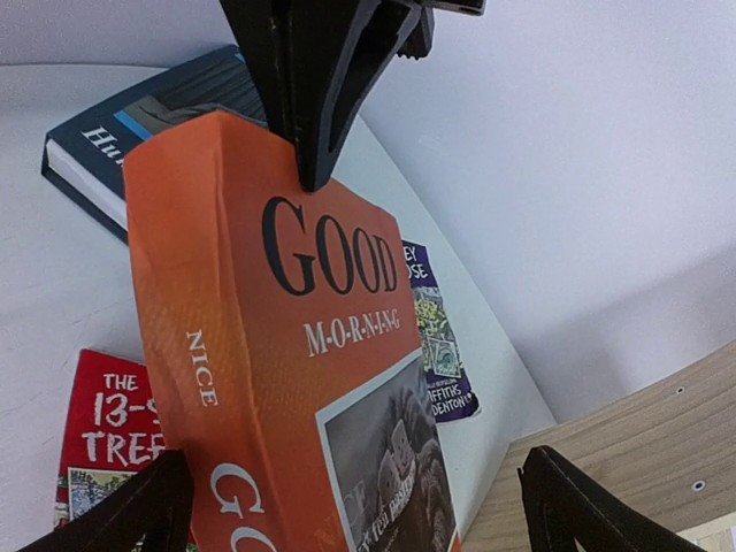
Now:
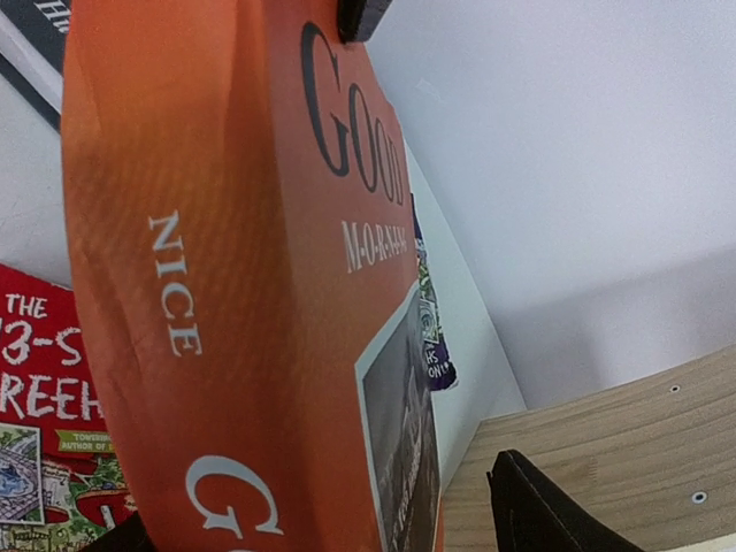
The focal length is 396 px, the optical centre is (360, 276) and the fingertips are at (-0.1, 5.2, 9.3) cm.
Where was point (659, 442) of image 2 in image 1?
[664, 441]
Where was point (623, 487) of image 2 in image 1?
[633, 484]
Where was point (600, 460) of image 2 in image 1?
[614, 463]
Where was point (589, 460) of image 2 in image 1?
[604, 464]
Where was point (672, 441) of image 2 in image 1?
[675, 438]
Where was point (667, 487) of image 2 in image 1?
[671, 480]
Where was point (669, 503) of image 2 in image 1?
[673, 493]
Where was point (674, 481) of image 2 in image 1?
[677, 474]
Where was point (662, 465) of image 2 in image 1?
[667, 461]
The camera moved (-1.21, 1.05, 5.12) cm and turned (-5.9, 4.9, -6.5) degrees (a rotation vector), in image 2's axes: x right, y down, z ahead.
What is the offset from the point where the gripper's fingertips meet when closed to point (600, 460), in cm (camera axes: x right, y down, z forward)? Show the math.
In image 1: (614, 463)
Lens distortion: noticeable, but triangulation still works here
Corrected for the turn = (614, 463) rotated by (5.9, -4.9, 6.5) degrees = (541, 431)
Shift in x = 541 - 600 = -59 px
Pixels from centre = 541 - 360 = 181 px
Depth = (focal length * move right - pixels from centre * move ahead) / shift = (396 * (-1.21) - 181 * 5.12) / (-59) = (-479.16 - 926.72) / (-59) = -1405.88 / (-59) = 23.8 cm
Right of the camera ~ 18.1 cm
Down from the camera ~ 13.8 cm
From the fingertips = (right, down, depth) - fingertips = (18.1, 13.8, 23.8) - (-0.1, 5.2, 9.3) = (18.2, 8.6, 14.5) cm
Would the fingertips close on that exact spot? no
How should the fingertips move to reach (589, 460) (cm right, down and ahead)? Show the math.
In image 1: (604, 464)
Lens distortion: noticeable, but triangulation still works here
Corrected for the turn = (604, 464) rotated by (5.9, -4.9, 6.5) degrees = (532, 431)
Shift in x = 532 - 589 = -57 px
Pixels from centre = 532 - 360 = 172 px
Depth = (focal length * move right - pixels from centre * move ahead) / shift = (396 * (-1.21) - 172 * 5.12) / (-57) = (-479.16 - 880.64) / (-57) = -1359.8 / (-57) = 23.9 cm
Right of the camera ~ 17.1 cm
Down from the camera ~ 13.7 cm
From the fingertips = (right, down, depth) - fingertips = (17.1, 13.7, 23.9) - (-0.1, 5.2, 9.3) = (17.2, 8.5, 14.6) cm
Would the fingertips close on that exact spot? no
